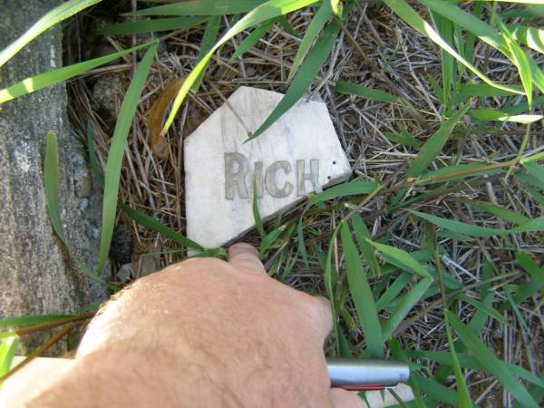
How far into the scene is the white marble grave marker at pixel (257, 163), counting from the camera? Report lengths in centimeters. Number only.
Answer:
61.7
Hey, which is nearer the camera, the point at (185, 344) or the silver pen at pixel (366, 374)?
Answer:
point at (185, 344)
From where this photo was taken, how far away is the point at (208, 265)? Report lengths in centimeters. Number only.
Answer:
51.9
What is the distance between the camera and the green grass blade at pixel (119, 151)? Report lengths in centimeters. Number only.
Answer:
54.5
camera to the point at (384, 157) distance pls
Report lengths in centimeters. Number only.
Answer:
63.1
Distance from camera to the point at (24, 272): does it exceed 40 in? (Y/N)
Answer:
N
